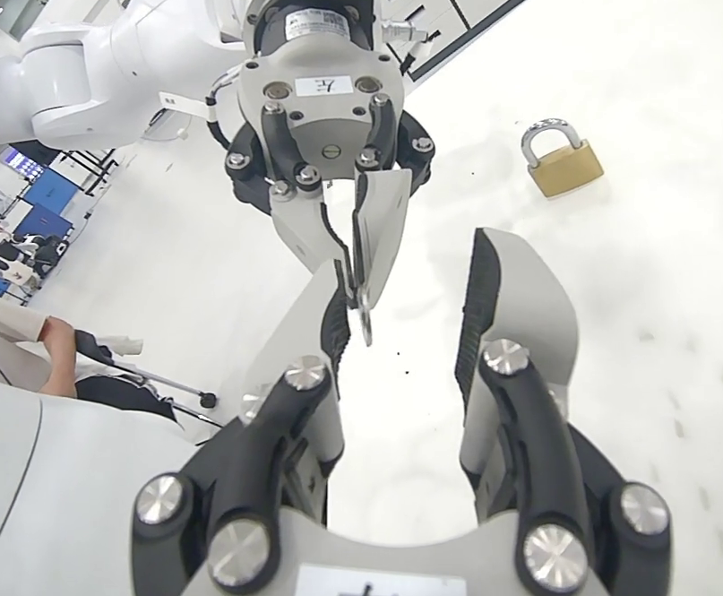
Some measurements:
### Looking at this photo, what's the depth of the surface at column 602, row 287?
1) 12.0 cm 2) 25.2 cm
2)

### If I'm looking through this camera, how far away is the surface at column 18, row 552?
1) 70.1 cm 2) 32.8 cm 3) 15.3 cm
2)

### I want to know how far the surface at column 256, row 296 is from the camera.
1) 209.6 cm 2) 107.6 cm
1)

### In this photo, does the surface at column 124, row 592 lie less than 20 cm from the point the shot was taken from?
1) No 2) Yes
1)

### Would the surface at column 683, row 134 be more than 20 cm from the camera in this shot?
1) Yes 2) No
1)

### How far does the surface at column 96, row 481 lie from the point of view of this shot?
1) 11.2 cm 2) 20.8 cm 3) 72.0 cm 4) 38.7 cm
4)

